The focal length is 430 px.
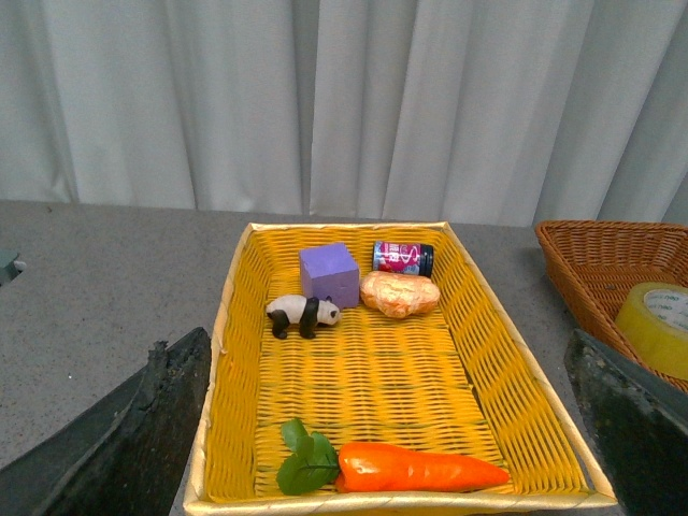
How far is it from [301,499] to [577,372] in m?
0.224

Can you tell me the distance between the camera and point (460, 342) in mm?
477

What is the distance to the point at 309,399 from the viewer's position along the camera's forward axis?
412mm

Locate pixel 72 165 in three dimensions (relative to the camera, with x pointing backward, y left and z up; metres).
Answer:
(-0.707, 0.451, 0.166)

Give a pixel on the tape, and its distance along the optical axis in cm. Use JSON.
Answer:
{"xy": [655, 328], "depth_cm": 44.8}

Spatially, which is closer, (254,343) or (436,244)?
(254,343)

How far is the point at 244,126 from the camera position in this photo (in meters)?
0.663

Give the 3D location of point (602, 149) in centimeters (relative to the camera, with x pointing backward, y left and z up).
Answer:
(-68.0, -41.4, 18.4)

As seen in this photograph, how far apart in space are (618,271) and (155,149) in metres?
0.732

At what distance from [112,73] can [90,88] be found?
0.044 m

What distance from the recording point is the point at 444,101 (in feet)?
2.048

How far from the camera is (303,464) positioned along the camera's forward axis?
31.1cm

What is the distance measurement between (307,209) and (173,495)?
2.229 feet

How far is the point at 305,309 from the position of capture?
465 mm

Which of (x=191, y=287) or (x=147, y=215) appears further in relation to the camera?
(x=147, y=215)

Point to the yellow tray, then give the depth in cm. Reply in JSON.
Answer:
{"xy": [231, 356], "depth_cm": 39.1}

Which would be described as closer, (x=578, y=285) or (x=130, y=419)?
(x=130, y=419)

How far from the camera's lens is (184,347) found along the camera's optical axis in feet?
0.285

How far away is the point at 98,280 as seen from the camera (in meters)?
0.564
